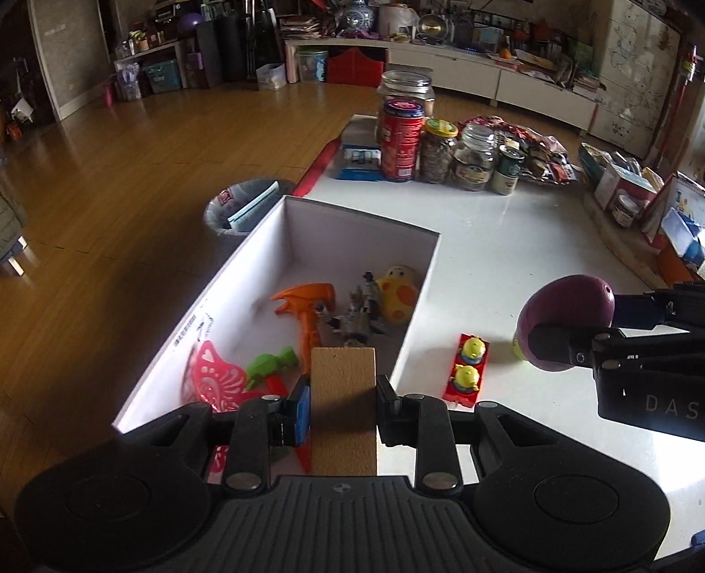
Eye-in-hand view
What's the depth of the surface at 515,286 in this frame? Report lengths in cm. 47.5 cm
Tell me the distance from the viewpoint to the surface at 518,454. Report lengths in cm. 6.4 cm
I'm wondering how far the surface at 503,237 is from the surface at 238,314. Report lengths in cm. 45.2 cm
